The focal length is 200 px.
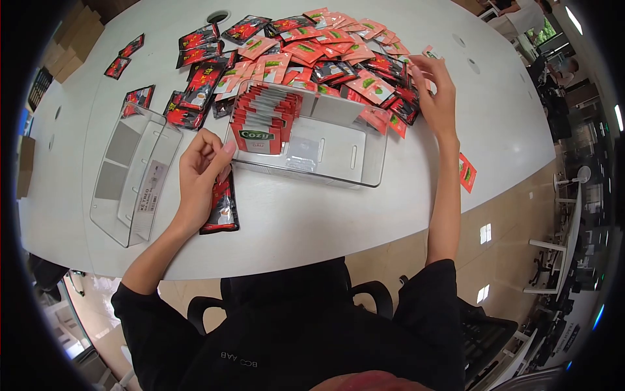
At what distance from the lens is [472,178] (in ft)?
1.239

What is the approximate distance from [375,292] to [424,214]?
0.338 meters

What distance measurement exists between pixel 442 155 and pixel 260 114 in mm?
293

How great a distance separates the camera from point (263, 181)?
293mm

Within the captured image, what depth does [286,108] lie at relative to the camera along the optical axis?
9.63 inches

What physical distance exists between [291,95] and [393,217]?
0.837ft

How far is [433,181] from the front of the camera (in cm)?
35.7

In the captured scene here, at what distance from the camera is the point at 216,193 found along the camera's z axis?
0.882 feet

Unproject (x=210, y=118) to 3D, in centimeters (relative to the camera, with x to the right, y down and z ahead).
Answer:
(-18.8, -10.5, 28.7)

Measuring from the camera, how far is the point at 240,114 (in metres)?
0.228

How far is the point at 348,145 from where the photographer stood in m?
0.329

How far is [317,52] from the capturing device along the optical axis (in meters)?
0.313

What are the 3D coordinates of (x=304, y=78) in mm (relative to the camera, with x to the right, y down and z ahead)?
(-30, -170, 302)

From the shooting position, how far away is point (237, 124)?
0.757 ft

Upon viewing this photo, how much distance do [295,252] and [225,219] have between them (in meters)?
0.117

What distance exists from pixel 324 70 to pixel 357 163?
0.580 feet

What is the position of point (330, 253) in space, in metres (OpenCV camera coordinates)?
(0.012, 0.115, 0.304)

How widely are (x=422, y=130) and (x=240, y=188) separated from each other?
0.356 meters
